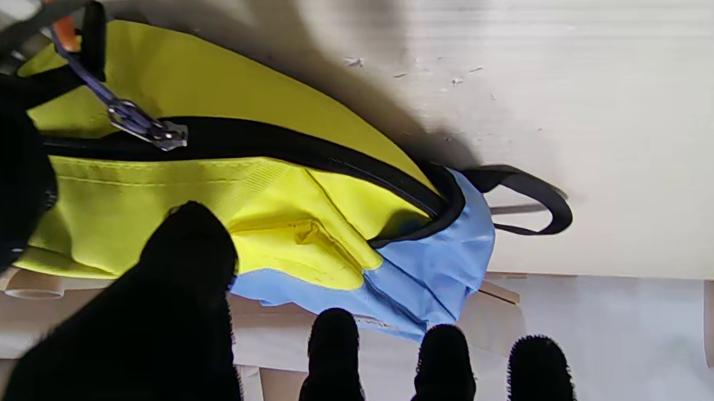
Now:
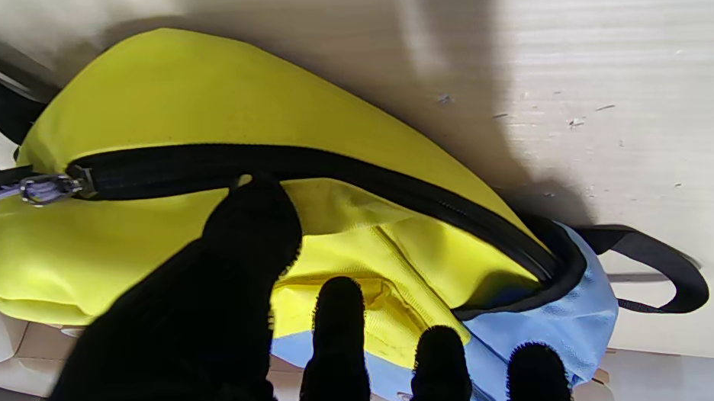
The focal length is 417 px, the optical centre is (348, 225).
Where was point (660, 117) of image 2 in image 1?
[515, 77]
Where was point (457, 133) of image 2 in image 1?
[368, 89]
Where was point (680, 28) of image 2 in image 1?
[514, 13]
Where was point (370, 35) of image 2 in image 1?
[290, 11]
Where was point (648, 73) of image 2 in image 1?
[500, 45]
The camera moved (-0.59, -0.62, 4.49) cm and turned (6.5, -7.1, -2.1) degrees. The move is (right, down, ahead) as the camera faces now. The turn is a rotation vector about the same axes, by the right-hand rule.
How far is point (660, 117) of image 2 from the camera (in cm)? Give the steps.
Same point in image 1: (515, 77)
Lens distortion: small
Corrected for the turn = (515, 77) rotated by (-6.5, 7.1, 2.1) degrees = (576, 129)
Disparity in x = 576 − 660 = -84 px
Pixels from centre = 576 − 348 = 228 px
Depth = (focal length × move right − pixels from centre × move ahead) ÷ disparity = (417 × (-0.59) − 228 × 4.49) ÷ (-84) = (-246.03 − 1023.72) ÷ (-84) = -1269.75 ÷ (-84) = 15.1 cm
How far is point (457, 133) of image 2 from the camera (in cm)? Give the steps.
Same point in image 1: (368, 89)
Lens distortion: small
Corrected for the turn = (368, 89) rotated by (-6.5, 7.1, 2.1) degrees = (423, 140)
Disparity in x = 423 − 457 = -34 px
Pixels from centre = 423 − 348 = 75 px
Depth = (focal length × move right − pixels from centre × move ahead) ÷ disparity = (417 × (-0.59) − 75 × 4.49) ÷ (-34) = (-246.03 − 336.75) ÷ (-34) = -582.78 ÷ (-34) = 17.1 cm
